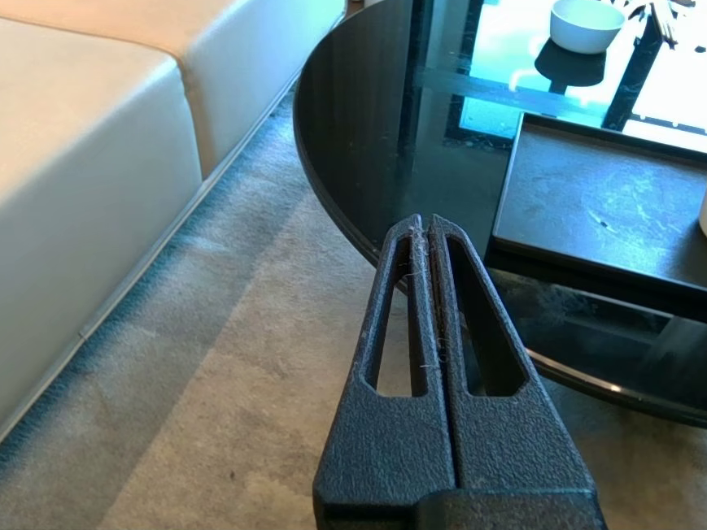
farther from lens, the spot at <428, 62> or the tray at <591, 205>	the spot at <428, 62>
farther from lens, the spot at <427, 58> or the spot at <333, 250>	the spot at <333, 250>
farther from lens, the spot at <604, 255> or the spot at <141, 510>	the spot at <141, 510>
farther from lens, the spot at <38, 212> or the spot at <363, 16>	the spot at <363, 16>
